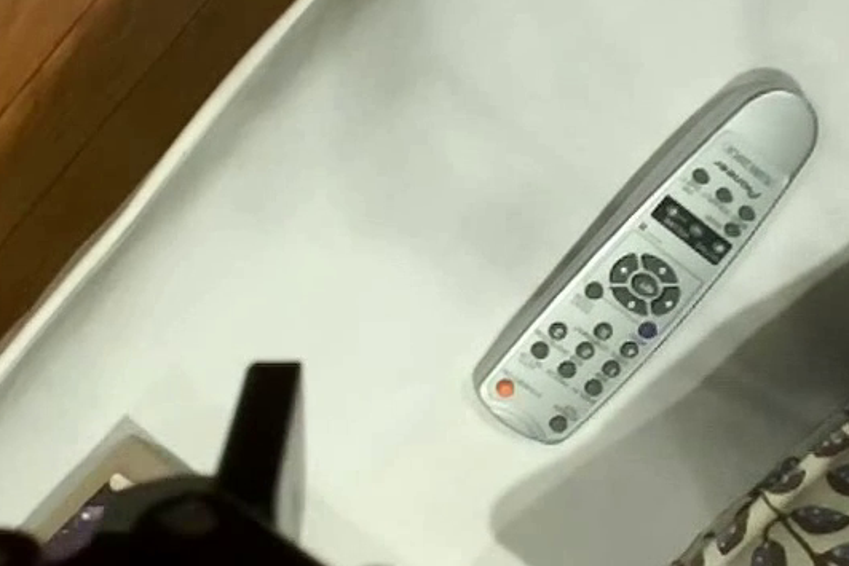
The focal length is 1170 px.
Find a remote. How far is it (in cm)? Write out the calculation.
Position in the image: (658, 249)
Edge pixels: (506, 423), (797, 88)
Size in pixels = √((797 - 506)² + (423 - 88)²) = 444 px
True size ≈ 17.0 cm
Depth = focal length · true size / size in pixels = 1170 · 17.0 / 444 = 44.8 cm
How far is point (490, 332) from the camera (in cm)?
46.4
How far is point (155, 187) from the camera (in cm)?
48.1
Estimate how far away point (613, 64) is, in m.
0.434
